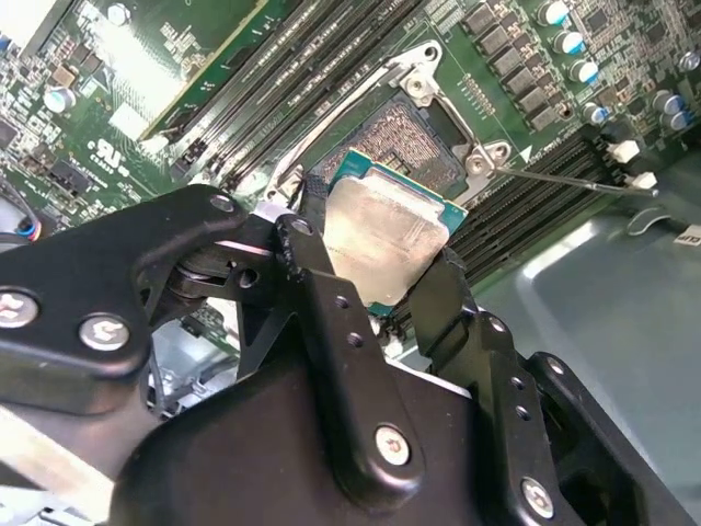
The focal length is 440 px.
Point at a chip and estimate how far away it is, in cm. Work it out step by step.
Pixel: (495, 38)
Endpoints: (483, 48), (505, 32)
Size in the image = √((505 - 483)² + (48 - 32)²) = 27 px
Real size ≈ 1.0 cm
Distance = focal length × real size / size in the image = 440 × 1.0 / 27 = 16.3 cm
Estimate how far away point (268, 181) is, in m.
0.206
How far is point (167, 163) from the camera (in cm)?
20.0
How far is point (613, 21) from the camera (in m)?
0.176
